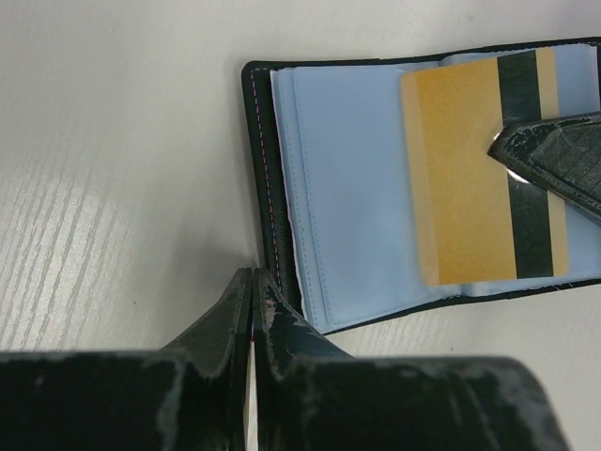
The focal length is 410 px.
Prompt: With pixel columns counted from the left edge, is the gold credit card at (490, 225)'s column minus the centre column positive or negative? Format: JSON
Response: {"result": "positive"}

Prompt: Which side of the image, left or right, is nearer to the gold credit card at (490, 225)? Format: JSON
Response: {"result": "right"}

